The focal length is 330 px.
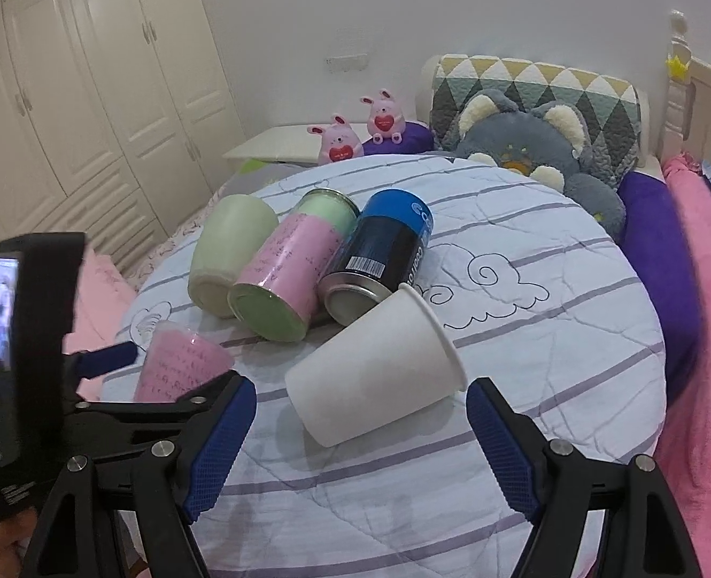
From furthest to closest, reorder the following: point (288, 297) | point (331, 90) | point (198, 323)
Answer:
point (331, 90) > point (198, 323) > point (288, 297)

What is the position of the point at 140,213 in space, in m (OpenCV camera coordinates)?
(-1.209, -0.432, 1.537)

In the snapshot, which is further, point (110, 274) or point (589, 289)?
point (110, 274)

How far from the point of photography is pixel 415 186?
38.8cm

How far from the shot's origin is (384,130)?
0.872 meters

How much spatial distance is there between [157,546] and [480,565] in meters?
0.155

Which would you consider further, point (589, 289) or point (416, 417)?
point (589, 289)

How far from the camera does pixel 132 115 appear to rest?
1289mm

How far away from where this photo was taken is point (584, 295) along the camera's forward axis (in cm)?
22.4

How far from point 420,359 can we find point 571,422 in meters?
0.111

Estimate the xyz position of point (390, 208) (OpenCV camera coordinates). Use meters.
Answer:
(0.028, -0.064, 0.257)

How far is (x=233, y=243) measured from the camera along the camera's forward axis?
0.274 metres

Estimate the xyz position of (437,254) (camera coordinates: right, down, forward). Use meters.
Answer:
(0.075, -0.032, 0.294)

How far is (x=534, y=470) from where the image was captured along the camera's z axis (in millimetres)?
64

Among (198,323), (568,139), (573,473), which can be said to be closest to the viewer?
(573,473)

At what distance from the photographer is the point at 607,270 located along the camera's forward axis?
0.774ft

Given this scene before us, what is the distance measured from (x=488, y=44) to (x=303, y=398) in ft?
3.920

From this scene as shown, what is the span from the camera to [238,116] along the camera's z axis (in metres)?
1.821

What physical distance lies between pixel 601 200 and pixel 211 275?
30.33 inches

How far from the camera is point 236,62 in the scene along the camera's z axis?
150.1cm

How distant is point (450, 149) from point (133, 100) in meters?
1.627

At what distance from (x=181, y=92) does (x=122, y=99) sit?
1.215 ft

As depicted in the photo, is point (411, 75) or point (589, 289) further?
point (411, 75)
